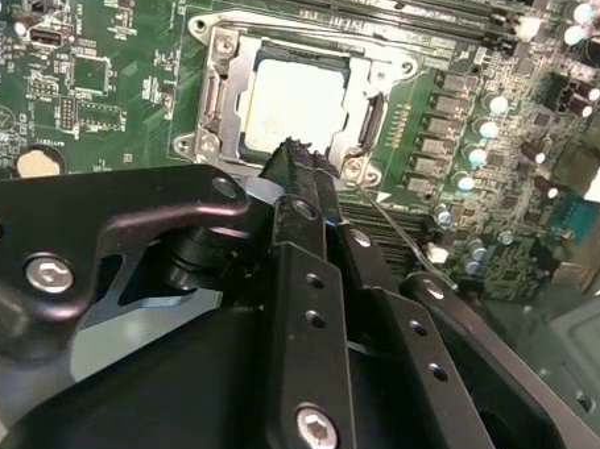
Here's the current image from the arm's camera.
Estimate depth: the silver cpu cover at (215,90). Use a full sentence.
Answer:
The camera depth at the silver cpu cover at (215,90) is 228 millimetres.
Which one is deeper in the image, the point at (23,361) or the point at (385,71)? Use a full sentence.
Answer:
Of the pair the point at (385,71) and the point at (23,361), the one farther out is the point at (385,71).
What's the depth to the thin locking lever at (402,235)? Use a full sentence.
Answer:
The thin locking lever at (402,235) sits 275 millimetres from the camera.
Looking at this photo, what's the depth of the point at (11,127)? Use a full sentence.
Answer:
The estimated depth of the point at (11,127) from the camera is 234 millimetres.
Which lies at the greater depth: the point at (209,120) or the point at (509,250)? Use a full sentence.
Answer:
Comparing the point at (209,120) with the point at (509,250), the object at greater depth is the point at (509,250).
